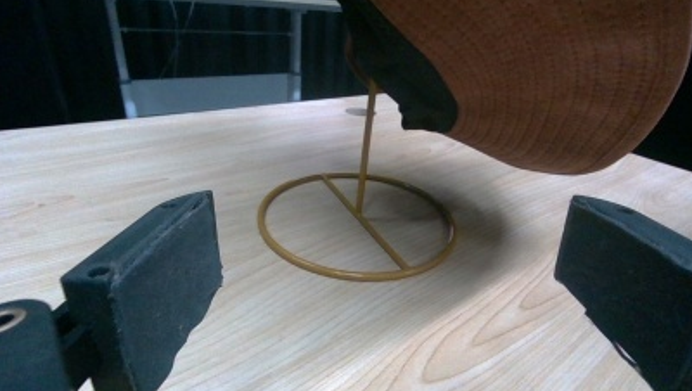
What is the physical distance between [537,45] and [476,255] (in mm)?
151

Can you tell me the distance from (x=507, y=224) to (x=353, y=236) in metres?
0.139

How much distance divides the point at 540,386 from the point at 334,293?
11.9cm

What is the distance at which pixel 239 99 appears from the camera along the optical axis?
1.814m

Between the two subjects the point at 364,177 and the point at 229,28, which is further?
the point at 229,28

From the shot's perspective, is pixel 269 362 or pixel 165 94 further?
pixel 165 94

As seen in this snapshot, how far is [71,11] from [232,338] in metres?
1.860

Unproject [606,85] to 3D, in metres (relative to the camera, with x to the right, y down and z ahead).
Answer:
(0.130, -0.055, 0.184)

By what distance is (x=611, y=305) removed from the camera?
0.077 meters

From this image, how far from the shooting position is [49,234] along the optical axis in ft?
0.862

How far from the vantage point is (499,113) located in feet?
0.690

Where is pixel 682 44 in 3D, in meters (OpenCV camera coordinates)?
(0.149, -0.067, 0.163)

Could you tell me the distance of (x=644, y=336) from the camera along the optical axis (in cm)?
6.9

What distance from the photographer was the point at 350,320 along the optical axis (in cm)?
21.1

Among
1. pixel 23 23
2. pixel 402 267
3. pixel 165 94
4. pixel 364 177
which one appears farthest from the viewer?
pixel 165 94

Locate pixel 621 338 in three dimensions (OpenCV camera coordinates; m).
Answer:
(0.056, 0.029, 0.075)

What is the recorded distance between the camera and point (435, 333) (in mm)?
207

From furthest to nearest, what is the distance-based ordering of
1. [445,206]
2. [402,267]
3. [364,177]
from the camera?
[445,206]
[364,177]
[402,267]

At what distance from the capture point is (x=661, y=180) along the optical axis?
0.441m

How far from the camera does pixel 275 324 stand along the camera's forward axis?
0.674ft

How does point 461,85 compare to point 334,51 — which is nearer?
point 461,85

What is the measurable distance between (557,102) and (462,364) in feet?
0.476

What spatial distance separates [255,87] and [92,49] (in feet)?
2.228
